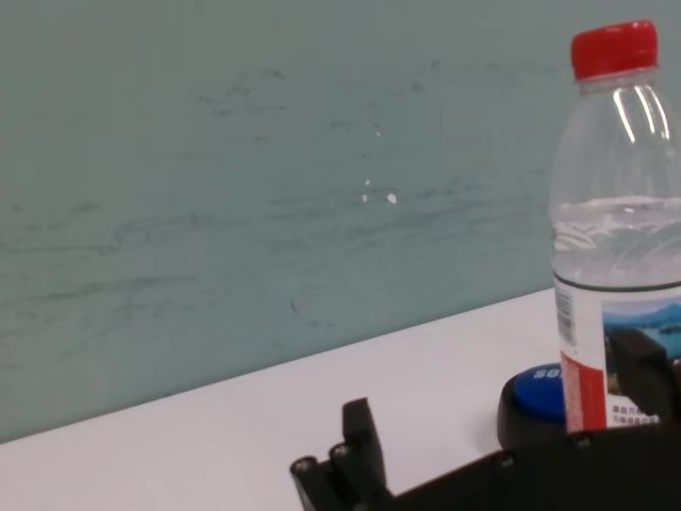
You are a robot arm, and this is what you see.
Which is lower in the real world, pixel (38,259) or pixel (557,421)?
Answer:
pixel (557,421)
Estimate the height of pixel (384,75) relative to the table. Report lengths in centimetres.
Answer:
22.5cm
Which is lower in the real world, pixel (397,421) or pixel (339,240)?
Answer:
pixel (397,421)
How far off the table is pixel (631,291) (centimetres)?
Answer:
12.8cm
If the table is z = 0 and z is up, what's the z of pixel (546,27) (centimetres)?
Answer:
24.7cm
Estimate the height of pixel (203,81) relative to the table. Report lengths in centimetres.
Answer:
23.9cm
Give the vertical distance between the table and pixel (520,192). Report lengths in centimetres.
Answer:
10.1cm
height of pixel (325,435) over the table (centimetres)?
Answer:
0.0cm
